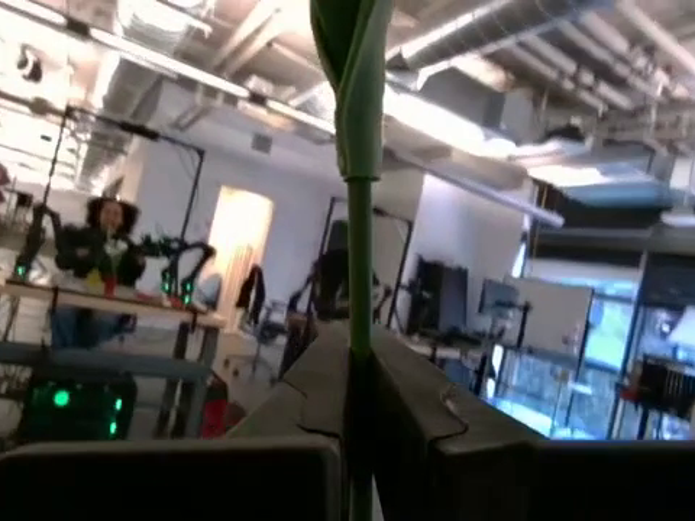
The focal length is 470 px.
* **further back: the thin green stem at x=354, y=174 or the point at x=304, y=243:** The point at x=304, y=243
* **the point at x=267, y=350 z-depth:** 4.4 metres
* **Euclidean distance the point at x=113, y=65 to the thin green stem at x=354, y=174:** 4.1 metres
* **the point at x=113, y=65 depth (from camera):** 3.5 metres
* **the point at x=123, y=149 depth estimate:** 3.3 metres
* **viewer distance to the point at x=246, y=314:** 4.4 metres
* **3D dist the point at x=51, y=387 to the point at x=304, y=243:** 2.7 metres
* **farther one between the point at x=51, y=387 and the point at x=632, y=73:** The point at x=632, y=73
